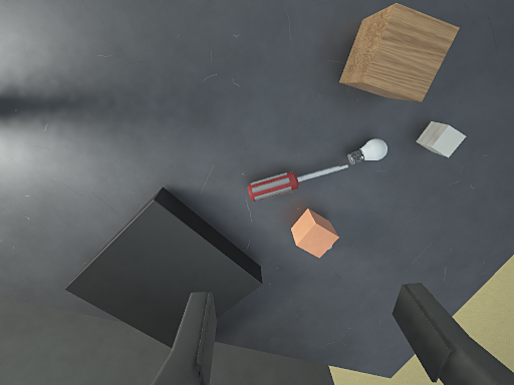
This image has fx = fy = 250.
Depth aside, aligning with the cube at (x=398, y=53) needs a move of 97mm right and 112mm up.
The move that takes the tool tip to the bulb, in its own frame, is 108mm right, 18mm up and 180mm forward.
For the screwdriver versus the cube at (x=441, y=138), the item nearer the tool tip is the screwdriver.
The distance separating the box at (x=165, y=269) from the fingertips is 236mm.
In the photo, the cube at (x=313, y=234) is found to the right of the gripper.
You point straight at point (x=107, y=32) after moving 157mm left and 131mm up.
